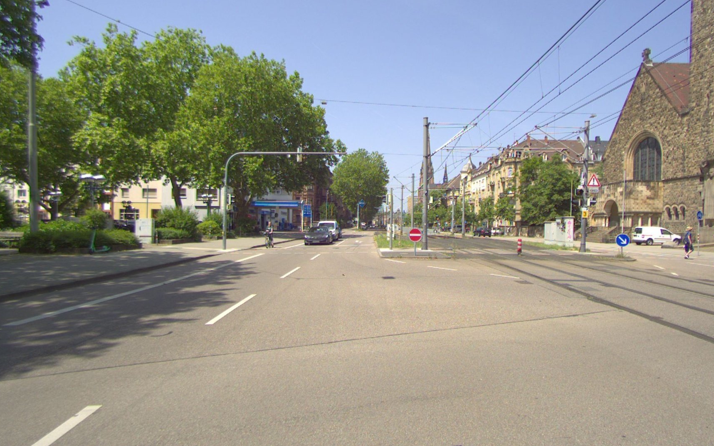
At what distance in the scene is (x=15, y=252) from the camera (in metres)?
17.4

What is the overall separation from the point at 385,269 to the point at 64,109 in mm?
49220

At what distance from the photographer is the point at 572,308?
7.26 m

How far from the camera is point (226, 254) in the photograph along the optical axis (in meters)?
19.6

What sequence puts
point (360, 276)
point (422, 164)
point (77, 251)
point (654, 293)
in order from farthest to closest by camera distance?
point (422, 164) → point (77, 251) → point (360, 276) → point (654, 293)

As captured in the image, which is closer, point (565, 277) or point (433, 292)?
point (433, 292)

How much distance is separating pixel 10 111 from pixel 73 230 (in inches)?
1556

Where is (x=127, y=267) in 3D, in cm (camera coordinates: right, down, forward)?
(-753, 140, 1370)

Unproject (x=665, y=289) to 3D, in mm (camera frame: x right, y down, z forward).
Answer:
(7192, 1490, 9327)

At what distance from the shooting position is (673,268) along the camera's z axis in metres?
14.1

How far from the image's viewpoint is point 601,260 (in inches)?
651

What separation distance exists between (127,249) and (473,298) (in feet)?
56.6

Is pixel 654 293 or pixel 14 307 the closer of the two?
pixel 14 307

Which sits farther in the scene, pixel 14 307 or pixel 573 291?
pixel 573 291

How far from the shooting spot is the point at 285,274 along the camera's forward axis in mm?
12388

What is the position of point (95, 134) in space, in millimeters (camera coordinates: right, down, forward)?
(-26438, -8559, 42258)

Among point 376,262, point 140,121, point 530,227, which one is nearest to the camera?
point 376,262

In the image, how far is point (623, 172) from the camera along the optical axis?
169ft

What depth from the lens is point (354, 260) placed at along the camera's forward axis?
641 inches

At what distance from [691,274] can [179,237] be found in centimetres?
2729

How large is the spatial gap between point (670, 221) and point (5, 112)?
71.0 metres

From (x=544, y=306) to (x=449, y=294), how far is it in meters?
1.90

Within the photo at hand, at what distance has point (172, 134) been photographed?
128 ft
